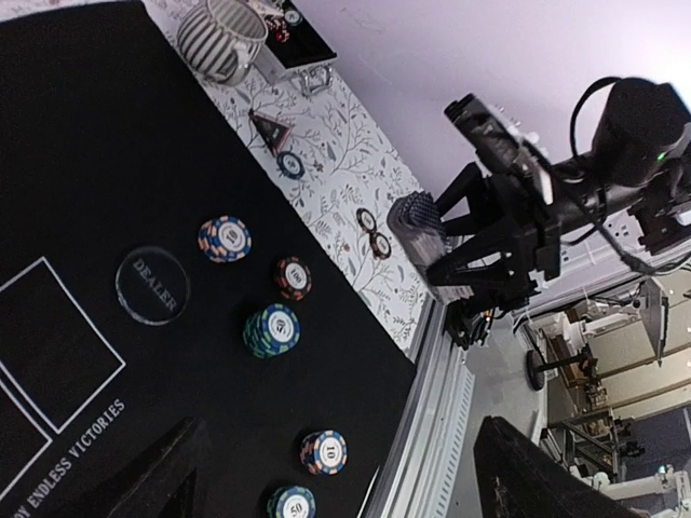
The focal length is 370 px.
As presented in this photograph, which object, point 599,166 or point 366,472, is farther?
point 366,472

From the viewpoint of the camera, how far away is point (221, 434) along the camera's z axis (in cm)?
24.8

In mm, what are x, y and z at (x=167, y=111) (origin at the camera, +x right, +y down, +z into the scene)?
(-174, -142, 322)

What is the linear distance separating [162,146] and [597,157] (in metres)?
0.365

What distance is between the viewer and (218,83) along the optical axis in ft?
1.189

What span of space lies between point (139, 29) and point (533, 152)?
0.420m

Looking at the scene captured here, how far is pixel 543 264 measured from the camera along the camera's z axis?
24.3 cm

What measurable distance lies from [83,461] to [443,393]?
1.488 ft

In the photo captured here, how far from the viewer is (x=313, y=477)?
288mm

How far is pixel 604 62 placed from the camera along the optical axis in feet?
1.644

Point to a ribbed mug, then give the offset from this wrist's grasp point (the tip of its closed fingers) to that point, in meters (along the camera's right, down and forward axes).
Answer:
[221, 37], offset (-0.126, -0.279, 0.233)

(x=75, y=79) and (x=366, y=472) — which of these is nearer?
(x=75, y=79)

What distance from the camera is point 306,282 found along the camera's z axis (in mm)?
363

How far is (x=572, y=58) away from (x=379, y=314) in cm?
58.5

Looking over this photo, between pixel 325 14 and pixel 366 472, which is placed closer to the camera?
pixel 366 472

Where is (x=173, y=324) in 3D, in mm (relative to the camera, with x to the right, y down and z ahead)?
(-128, 53, 257)

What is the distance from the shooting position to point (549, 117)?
23.73 inches

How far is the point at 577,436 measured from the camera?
2.882 m
